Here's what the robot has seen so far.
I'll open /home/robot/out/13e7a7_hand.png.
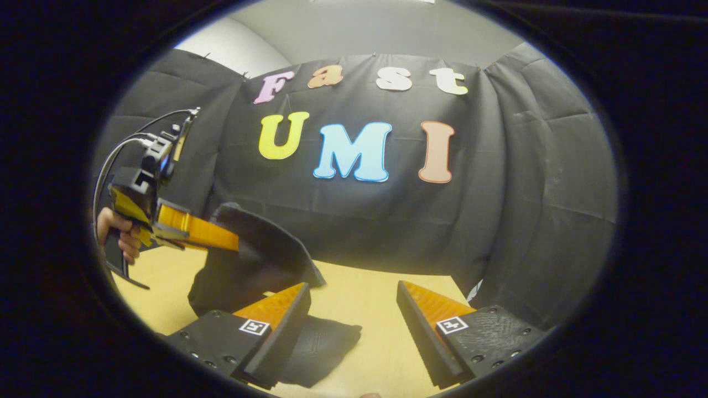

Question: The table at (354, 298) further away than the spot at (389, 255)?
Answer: No

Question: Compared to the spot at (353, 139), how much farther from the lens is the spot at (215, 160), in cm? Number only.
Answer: 25.2

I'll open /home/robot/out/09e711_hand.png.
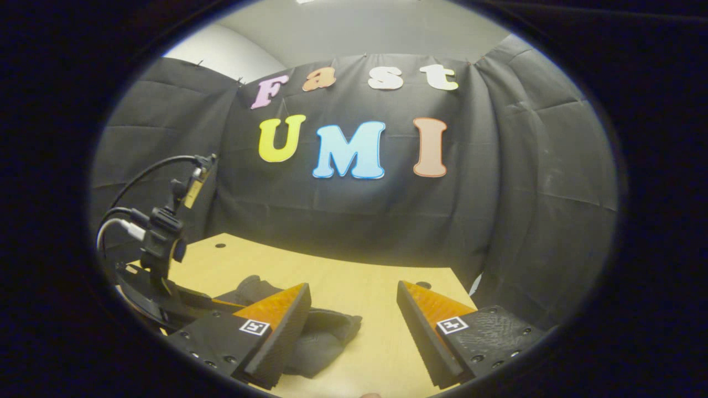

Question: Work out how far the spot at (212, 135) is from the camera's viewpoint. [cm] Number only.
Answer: 98.4

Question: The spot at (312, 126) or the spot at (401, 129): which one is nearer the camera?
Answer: spot at (401, 129)

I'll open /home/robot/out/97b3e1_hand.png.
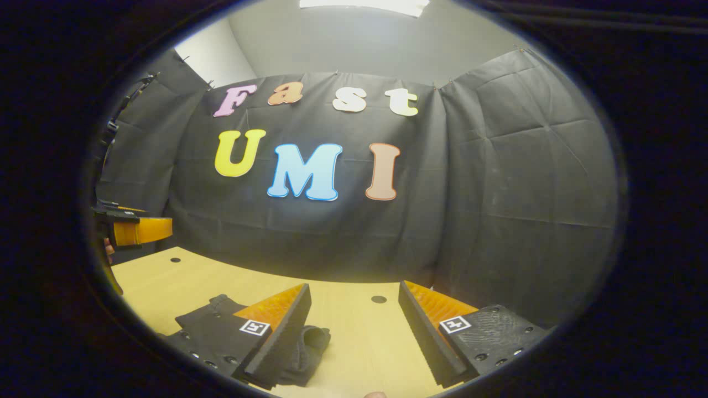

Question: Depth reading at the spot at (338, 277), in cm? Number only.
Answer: 76.9

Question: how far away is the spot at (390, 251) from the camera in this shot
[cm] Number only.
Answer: 80.4

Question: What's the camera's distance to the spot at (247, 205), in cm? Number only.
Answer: 76.0

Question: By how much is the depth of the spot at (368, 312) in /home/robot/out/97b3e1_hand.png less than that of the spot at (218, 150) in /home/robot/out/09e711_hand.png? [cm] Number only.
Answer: 60.8

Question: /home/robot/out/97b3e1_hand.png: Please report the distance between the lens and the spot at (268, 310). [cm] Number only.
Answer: 8.6

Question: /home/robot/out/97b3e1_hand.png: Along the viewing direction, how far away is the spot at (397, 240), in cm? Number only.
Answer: 81.4

